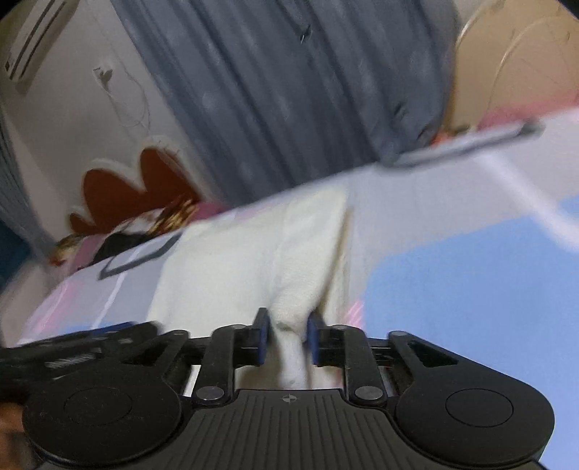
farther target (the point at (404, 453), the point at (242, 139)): The point at (242, 139).
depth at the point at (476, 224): 170 mm.
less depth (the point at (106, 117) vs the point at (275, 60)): The point at (275, 60).
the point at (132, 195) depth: 1388 mm.
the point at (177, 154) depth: 1223 mm.
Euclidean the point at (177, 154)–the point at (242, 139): 395 mm.
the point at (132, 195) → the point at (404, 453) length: 1697 mm.
